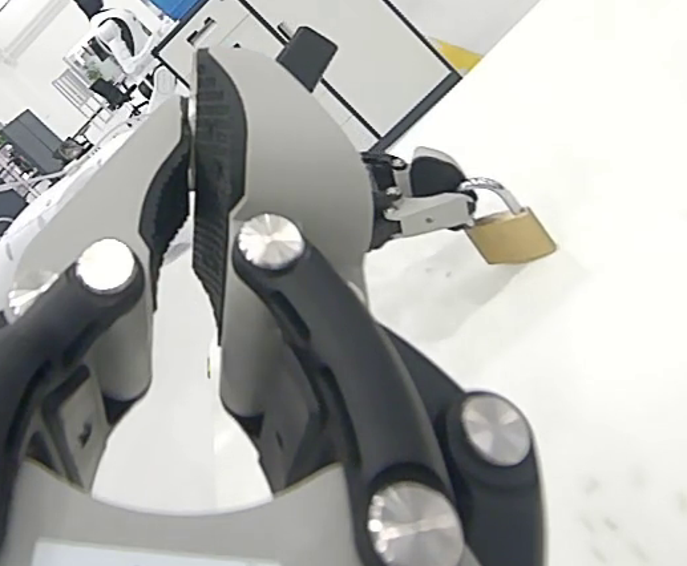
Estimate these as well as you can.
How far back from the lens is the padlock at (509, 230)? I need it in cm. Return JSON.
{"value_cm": 43.9}
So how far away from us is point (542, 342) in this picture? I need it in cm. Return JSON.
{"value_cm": 40.3}
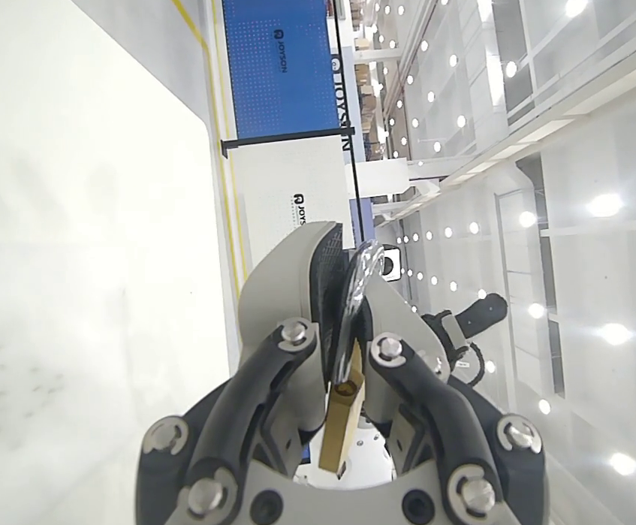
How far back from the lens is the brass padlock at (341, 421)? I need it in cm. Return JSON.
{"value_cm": 12.7}
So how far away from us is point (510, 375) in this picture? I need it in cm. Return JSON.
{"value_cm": 537.6}
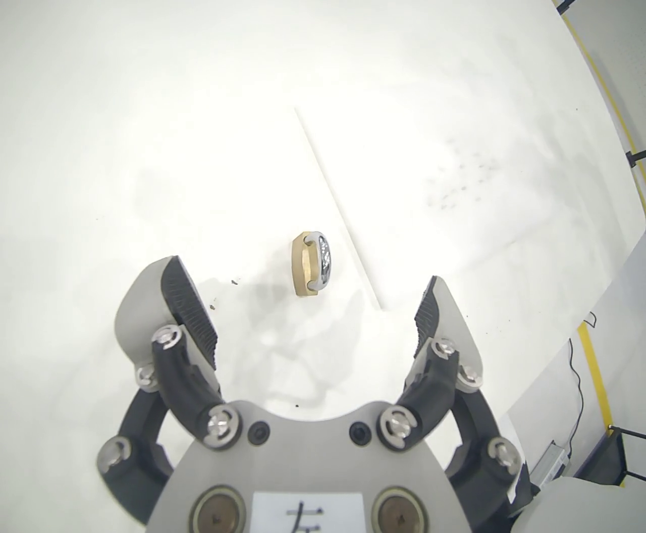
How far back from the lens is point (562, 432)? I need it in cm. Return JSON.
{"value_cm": 118.3}
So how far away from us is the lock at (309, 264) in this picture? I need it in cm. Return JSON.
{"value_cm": 17.3}
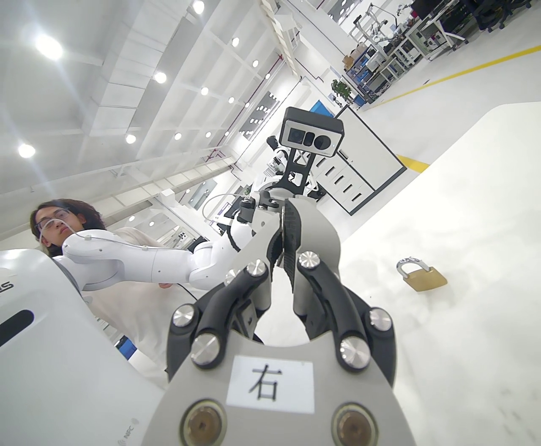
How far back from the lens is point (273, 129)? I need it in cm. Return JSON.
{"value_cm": 539.1}
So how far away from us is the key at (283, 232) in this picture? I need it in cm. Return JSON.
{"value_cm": 11.6}
